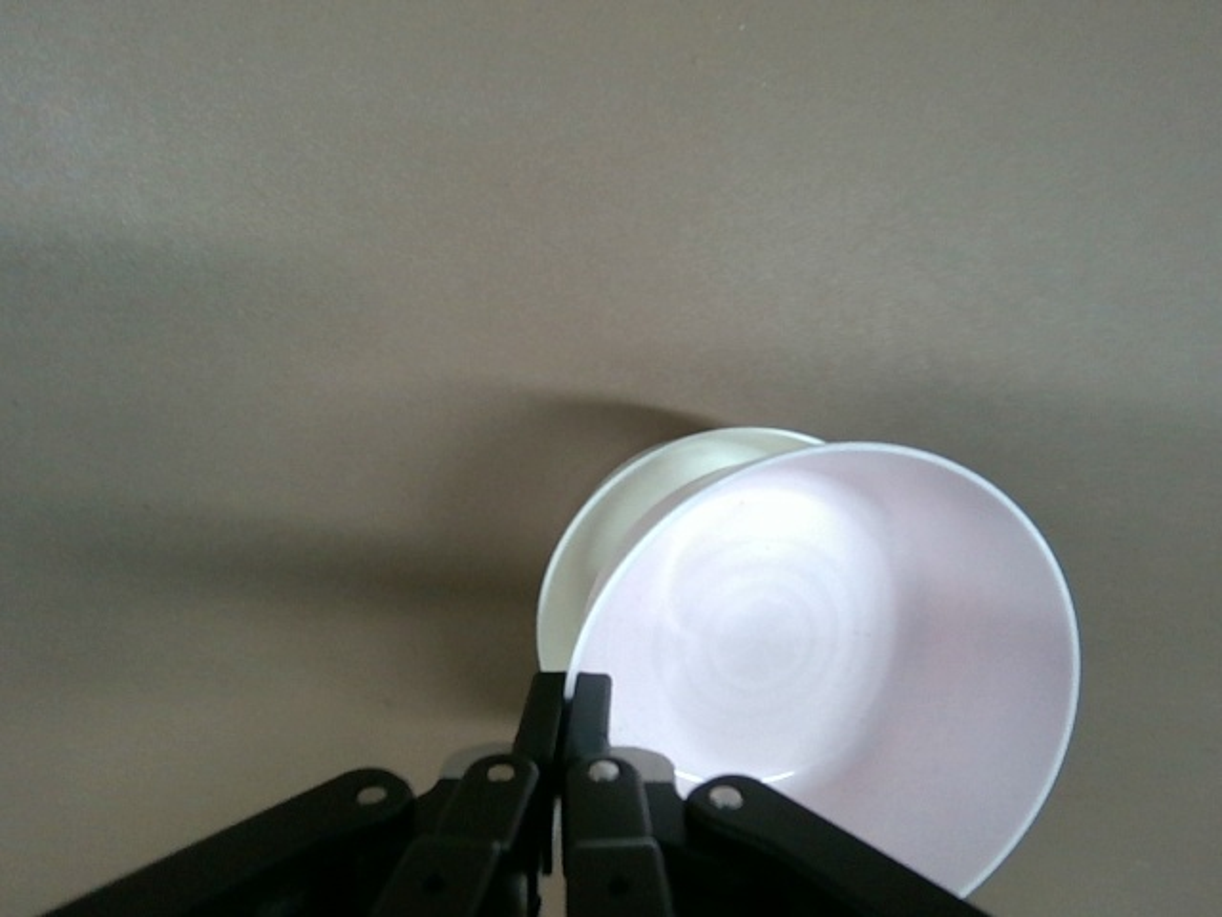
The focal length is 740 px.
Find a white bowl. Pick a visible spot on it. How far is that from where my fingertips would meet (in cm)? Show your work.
Where the fingertips would meet: at (570, 746), depth ≈ 16.4 cm
White bowl: at (837, 625), depth ≈ 19.5 cm
Forward = object depth - fingertip depth = 19.5 - 16.4 = 3.1 cm
Right of the fingertips ≈ 6.8 cm
Down from the fingertips ≈ -2.0 cm
Straight-line distance = sqrt(forward^2 + right^2 + down^2) = sqrt(3.1^2 + 6.8^2 + (-2.0)^2) = 7.7 cm
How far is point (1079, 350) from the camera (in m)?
0.254
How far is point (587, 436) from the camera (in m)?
0.237
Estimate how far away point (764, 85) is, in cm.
22.2
